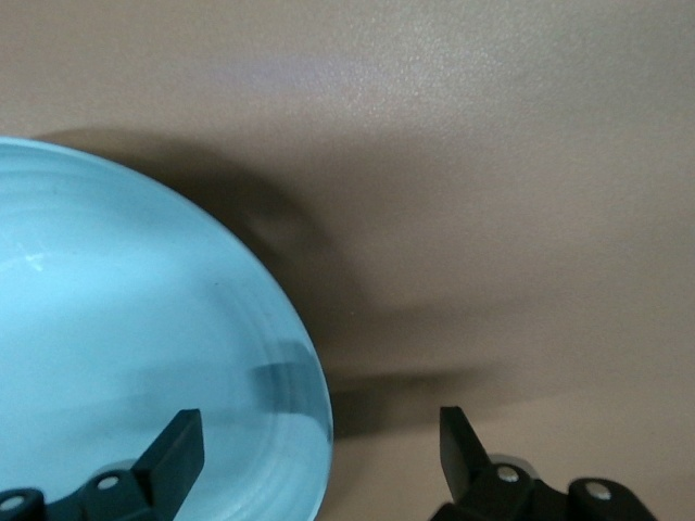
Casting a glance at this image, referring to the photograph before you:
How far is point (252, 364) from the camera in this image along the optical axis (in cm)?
16.4

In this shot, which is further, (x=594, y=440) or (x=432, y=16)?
(x=594, y=440)

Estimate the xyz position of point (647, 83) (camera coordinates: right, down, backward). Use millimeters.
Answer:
(97, -59, -136)

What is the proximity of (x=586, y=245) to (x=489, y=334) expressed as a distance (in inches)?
1.90

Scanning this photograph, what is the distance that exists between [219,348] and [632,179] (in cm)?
16.3

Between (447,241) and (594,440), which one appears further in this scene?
(594,440)

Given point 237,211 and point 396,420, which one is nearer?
point 237,211

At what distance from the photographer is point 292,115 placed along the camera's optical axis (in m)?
0.141

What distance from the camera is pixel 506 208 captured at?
0.149 meters

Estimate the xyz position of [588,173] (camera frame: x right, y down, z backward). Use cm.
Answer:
(8.3, -3.1, -14.5)

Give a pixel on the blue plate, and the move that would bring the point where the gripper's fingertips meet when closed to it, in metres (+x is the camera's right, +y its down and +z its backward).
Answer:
(118, 347), offset (-0.080, -0.026, 0.000)

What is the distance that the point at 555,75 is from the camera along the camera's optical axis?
0.446ft

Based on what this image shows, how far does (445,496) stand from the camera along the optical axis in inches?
7.33

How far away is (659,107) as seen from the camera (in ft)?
0.454

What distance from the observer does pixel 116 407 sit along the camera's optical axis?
17.1 centimetres

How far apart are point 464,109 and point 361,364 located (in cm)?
10.2

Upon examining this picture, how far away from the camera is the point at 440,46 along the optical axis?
13.4 cm

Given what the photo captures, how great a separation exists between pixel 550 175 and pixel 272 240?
0.101 meters
